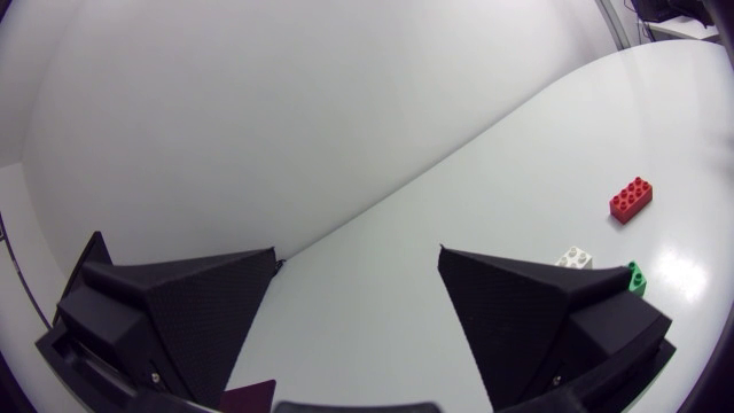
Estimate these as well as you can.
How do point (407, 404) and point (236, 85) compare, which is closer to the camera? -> point (407, 404)
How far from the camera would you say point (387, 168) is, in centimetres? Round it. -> 79
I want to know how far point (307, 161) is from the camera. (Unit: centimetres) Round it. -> 78
